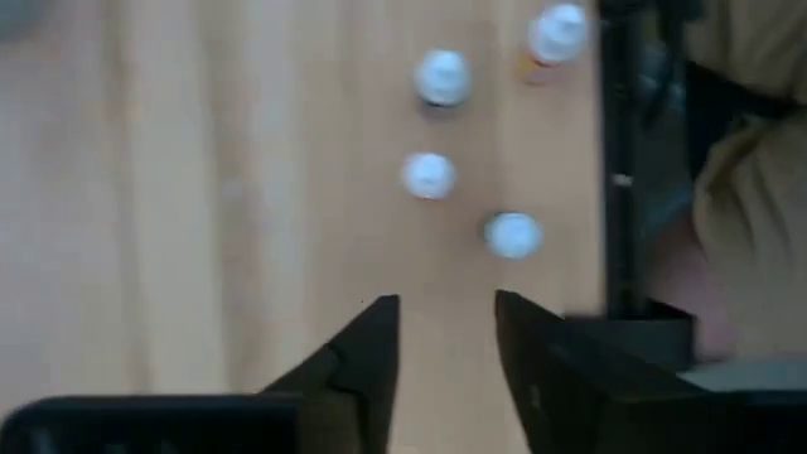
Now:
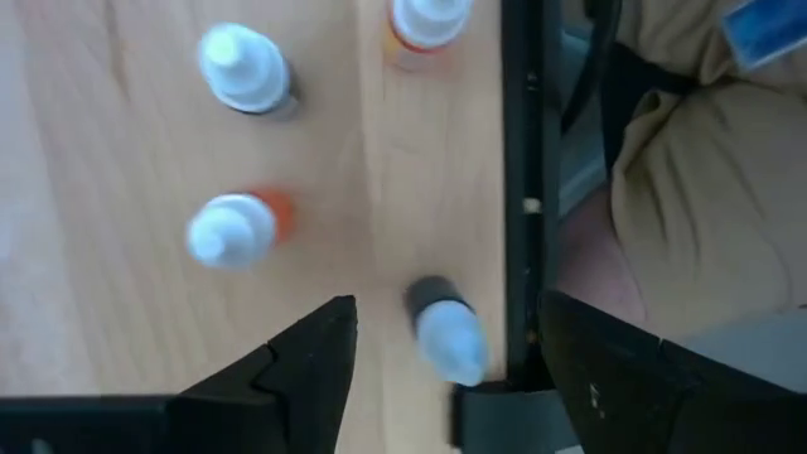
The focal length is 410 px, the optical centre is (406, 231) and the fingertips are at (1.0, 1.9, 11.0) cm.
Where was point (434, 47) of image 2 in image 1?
[555, 63]
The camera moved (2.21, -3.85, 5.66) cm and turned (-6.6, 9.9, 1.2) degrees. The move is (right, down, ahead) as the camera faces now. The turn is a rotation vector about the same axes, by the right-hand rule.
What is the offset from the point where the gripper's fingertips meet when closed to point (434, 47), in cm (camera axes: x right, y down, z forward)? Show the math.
In image 1: (555, 63)
Lens distortion: small
With the camera's turn undone = (555, 63) rotated by (6.6, -9.9, -1.2) degrees = (481, 12)
Disparity in x = 481 − 434 = 47 px
Pixels from centre = 481 − 406 = 75 px
Depth = (focal length × move right − pixels from centre × move ahead) / disparity = (410 × 2.21 − 75 × 5.66) / 47 = (906.1 − 424.5) / 47 = 481.6 / 47 = 10.2 cm
Right of the camera = (x − centre x) × depth / focal length = (434 − 406) × 10.2 / 410 = 0.7 cm
Down from the camera = (y − centre y) × depth / focal length = (47 − 231) × 10.2 / 410 = -4.6 cm
Offset = (right, down, depth) − fingertips = (0.7, -4.6, 10.2) − (1.0, 1.9, 11.0) = (-0.3, -6.5, -0.8) cm
Would the fingertips close on that exact spot? no
